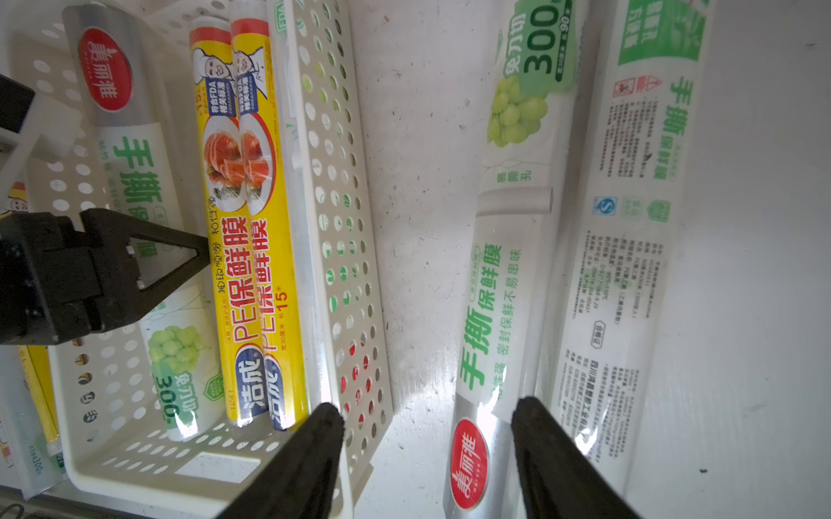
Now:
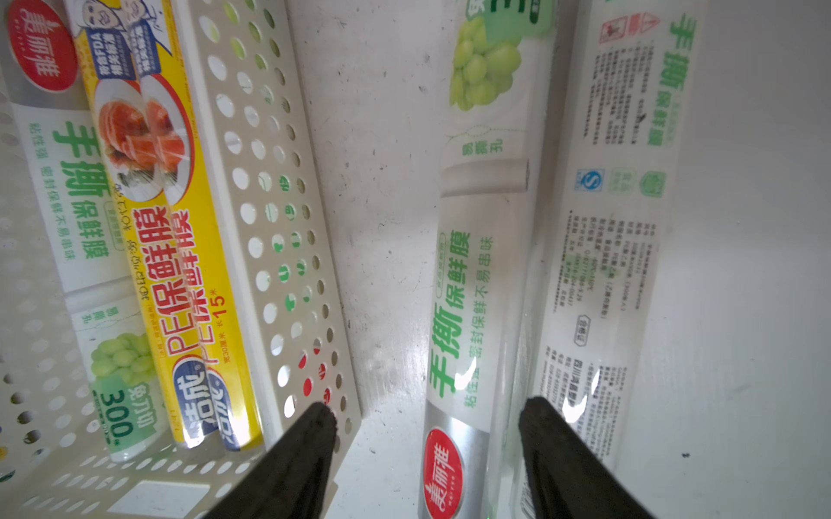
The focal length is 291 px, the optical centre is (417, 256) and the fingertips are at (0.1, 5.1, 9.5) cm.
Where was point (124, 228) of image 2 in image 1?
[212, 232]
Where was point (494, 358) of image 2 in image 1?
[519, 357]
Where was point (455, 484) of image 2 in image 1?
[480, 471]
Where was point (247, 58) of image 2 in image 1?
[328, 103]
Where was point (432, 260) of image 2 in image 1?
[465, 271]
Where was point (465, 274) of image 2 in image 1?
[496, 281]
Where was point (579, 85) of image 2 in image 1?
[596, 128]
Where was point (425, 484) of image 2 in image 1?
[451, 472]
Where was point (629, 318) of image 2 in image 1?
[640, 325]
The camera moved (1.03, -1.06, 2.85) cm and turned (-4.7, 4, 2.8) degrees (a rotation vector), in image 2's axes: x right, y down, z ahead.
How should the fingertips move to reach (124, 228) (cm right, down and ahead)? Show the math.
In image 1: (212, 232)
Lens distortion: small
Without the rotation = (212, 232) rotated by (4.7, -4, -2.8) degrees = (176, 217)
Parallax in x = 176 - 124 = 52 px
Pixels from centre = 176 - 417 = -241 px
Depth = (focal length * move right - pixels from centre * move ahead) / parallax = (291 * 1.03 - (-241) * 2.85) / 52 = (299.73 - (-686.85)) / 52 = 986.58 / 52 = 19.0 cm
Right of the camera = (x - centre x) * depth / focal length = (124 - 417) * 19.0 / 291 = -19.1 cm
Down from the camera = (y - centre y) * depth / focal length = (228 - 256) * 19.0 / 291 = -1.8 cm
From the fingertips = (right, down, depth) - fingertips = (-19.1, -1.8, 19.0) - (0.1, 5.1, 9.5) = (-19.2, -6.9, 9.5) cm
Between the fingers? no
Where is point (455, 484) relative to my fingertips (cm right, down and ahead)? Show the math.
In image 1: (480, 471)
Lens distortion: small
Without the rotation = (480, 471) rotated by (4.7, -4, -2.8) degrees = (465, 431)
Parallax in y = 431 - 484 = -53 px
Pixels from centre = 431 - 256 = 175 px
Depth = (focal length * move down - pixels from centre * move ahead) / parallax = (291 * (-1.06) - 175 * 2.85) / (-53) = (-308.46 - 498.75) / (-53) = -807.21 / (-53) = 15.2 cm
Right of the camera: about 2.0 cm
Down from the camera: about 11.1 cm
From the fingertips = (right, down, depth) - fingertips = (2.0, 11.1, 15.2) - (0.1, 5.1, 9.5) = (1.9, 6.0, 5.7) cm
Between the fingers? no
